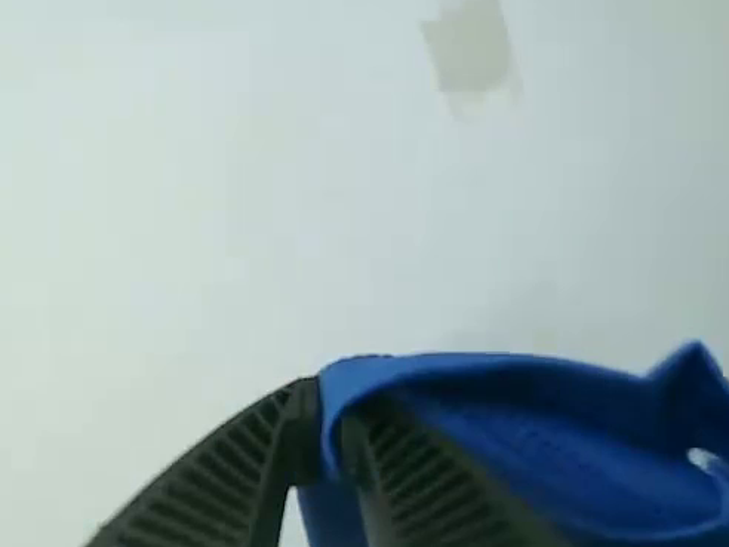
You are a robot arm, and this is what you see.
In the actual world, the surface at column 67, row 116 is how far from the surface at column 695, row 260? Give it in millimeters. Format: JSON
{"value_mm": 504}
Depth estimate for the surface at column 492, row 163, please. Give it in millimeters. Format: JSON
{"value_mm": 537}
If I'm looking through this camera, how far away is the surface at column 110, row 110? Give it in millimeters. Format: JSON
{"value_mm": 467}
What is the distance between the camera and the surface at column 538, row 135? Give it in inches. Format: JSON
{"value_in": 21}
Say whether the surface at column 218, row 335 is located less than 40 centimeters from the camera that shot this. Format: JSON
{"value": false}
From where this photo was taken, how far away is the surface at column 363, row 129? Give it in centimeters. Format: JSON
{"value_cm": 51}
